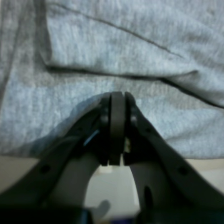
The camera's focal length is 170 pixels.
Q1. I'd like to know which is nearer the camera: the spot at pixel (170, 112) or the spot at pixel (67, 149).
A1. the spot at pixel (67, 149)

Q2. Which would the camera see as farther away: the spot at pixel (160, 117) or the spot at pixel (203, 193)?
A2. the spot at pixel (160, 117)

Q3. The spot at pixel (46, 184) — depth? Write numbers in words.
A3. two inches

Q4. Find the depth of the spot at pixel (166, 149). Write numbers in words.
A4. three inches

